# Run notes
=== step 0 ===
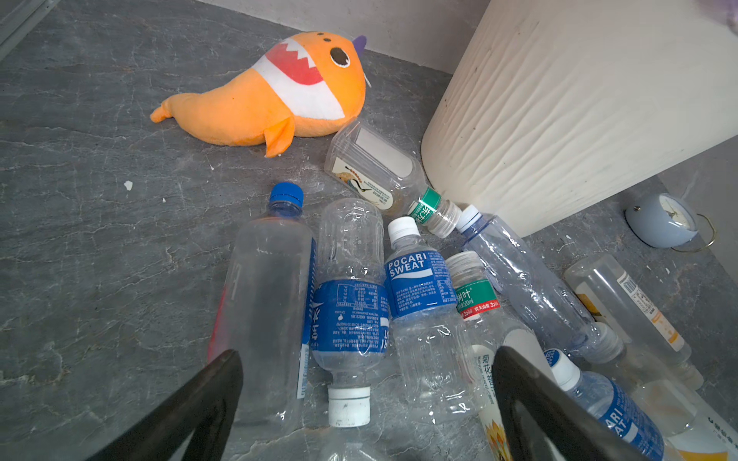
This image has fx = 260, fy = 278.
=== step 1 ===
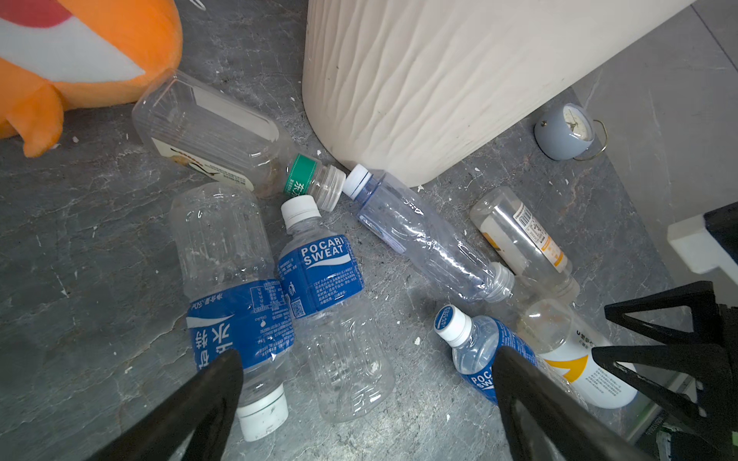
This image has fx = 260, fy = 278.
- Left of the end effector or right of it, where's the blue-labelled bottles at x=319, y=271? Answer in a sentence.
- For alignment with the blue-labelled bottles at x=319, y=271, the direction of travel is left.
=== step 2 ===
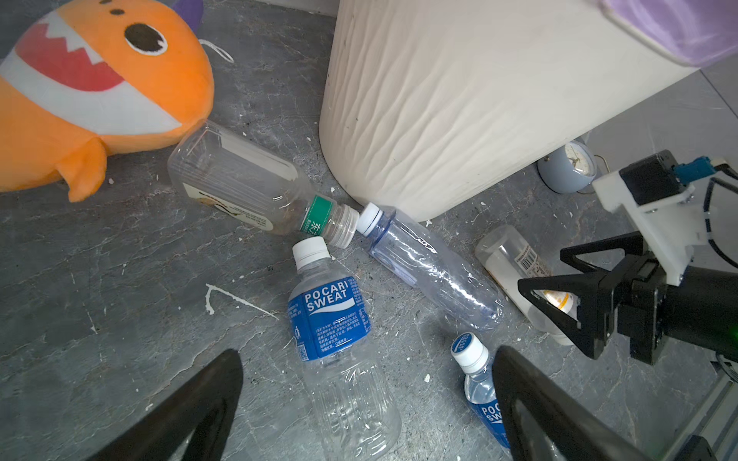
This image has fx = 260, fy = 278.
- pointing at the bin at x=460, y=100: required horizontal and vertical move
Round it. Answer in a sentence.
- Centering the claw on the bin at x=460, y=100 means moving it 6 centimeters right and 8 centimeters up.
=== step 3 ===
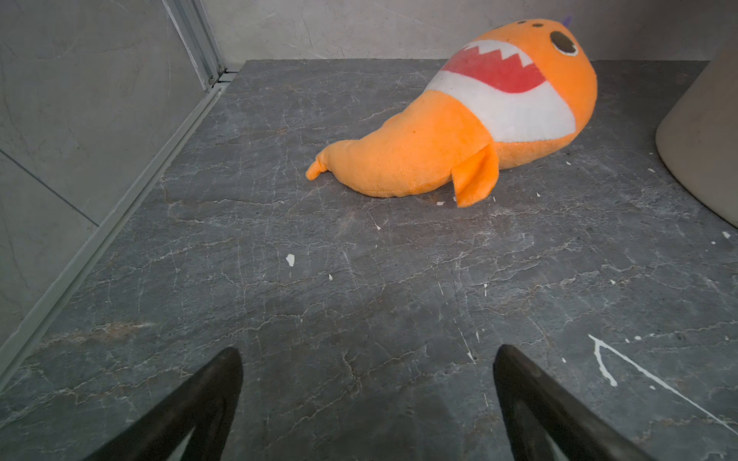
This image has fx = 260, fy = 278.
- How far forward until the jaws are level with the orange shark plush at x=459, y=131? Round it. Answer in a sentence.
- Counting only the direction the gripper points, the orange shark plush at x=459, y=131 is ahead of the jaw tips by 12 centimeters.
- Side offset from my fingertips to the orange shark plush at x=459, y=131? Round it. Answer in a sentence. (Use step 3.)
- Measured left/right from the fingertips, the orange shark plush at x=459, y=131 sits 6 centimeters right.
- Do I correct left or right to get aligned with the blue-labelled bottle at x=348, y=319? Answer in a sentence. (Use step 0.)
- To line up with the blue-labelled bottle at x=348, y=319, the gripper must shift left.
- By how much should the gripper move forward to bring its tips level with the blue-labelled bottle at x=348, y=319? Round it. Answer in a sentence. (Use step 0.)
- Along the gripper's pointing direction, the blue-labelled bottle at x=348, y=319 lies ahead of the fingertips by 7 centimeters.
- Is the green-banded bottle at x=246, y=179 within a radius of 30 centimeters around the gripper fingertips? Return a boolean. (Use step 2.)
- true
